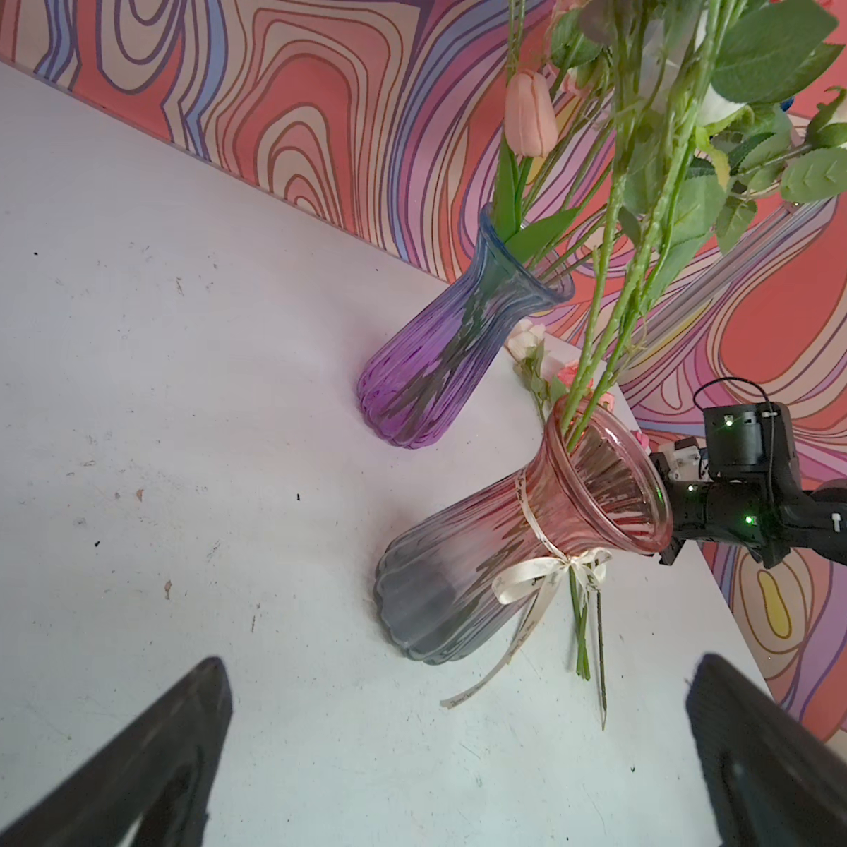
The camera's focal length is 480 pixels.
is the gripper right of the purple vase at (437, 353)
(Y/N) Y
How far left/right must the TCP travel to sit in line with the pink-to-grey vase at (511, 542)? right: 34 millimeters
how far is the pink-to-grey vase at (511, 542) in front of gripper along the direction its pointing 168 millimeters
Along the tool's pointing axis, how far past the tip is the purple vase at (437, 353)? 344 millimeters
